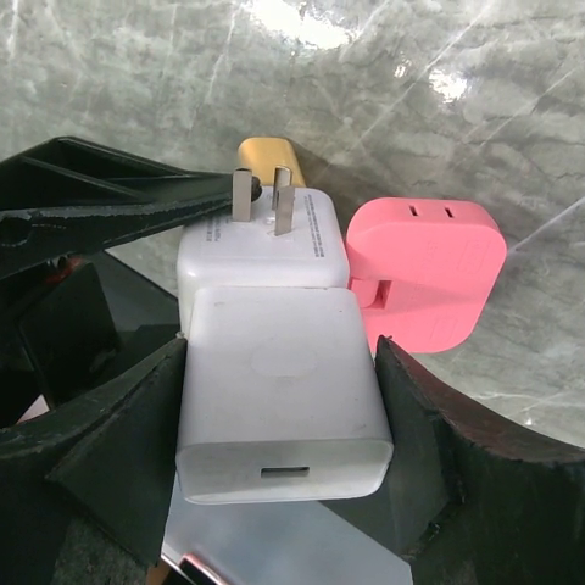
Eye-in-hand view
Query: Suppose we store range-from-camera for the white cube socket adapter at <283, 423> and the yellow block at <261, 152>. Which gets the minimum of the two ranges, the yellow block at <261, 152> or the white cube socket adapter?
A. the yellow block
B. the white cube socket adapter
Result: B.
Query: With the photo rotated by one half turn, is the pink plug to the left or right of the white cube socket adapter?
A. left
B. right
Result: A.
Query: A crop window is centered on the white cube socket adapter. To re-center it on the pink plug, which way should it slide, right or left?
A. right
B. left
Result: A.
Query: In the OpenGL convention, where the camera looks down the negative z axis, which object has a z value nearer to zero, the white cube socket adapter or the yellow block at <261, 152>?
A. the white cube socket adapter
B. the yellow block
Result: A.
